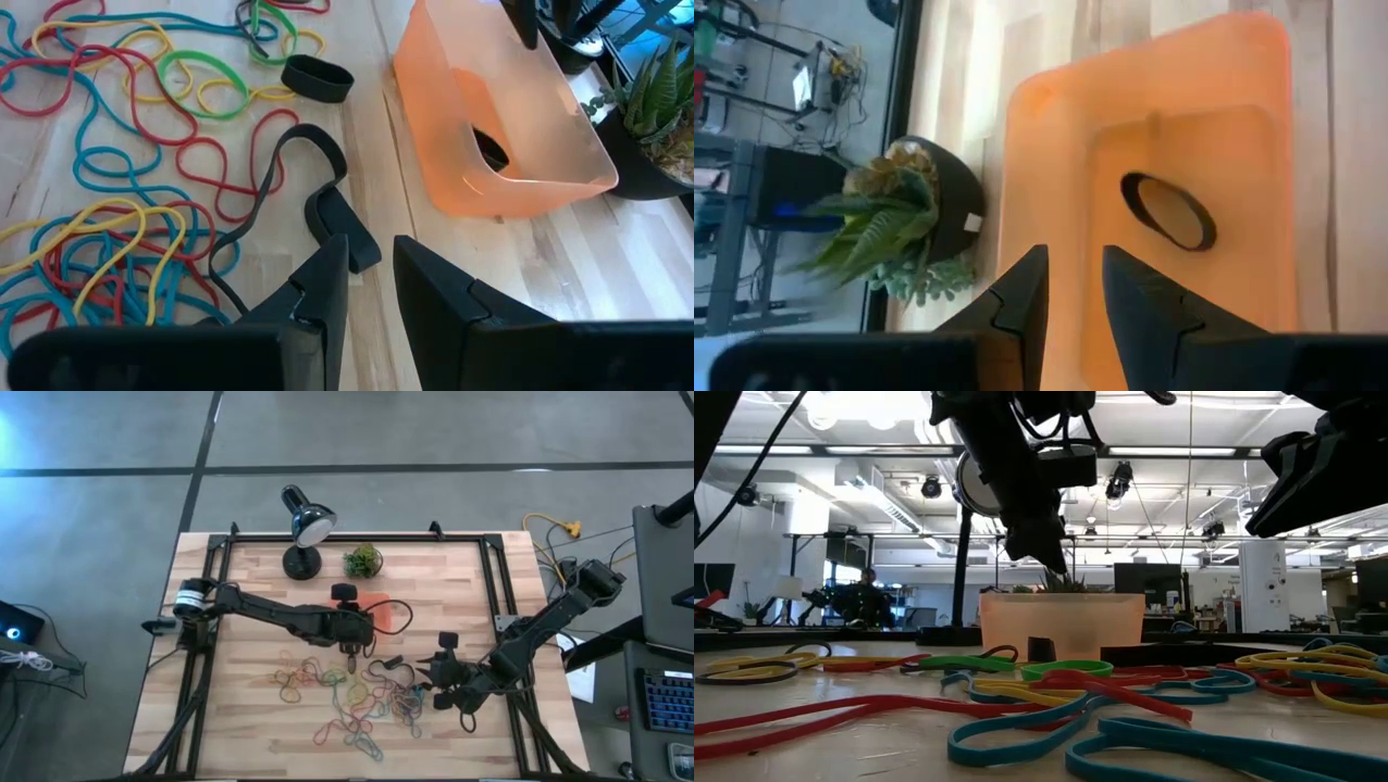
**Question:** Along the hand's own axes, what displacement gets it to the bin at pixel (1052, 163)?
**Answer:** left 0.6 cm, then up 0.3 cm, then forward 11.0 cm

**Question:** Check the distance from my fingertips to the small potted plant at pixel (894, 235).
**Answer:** 13.9 cm

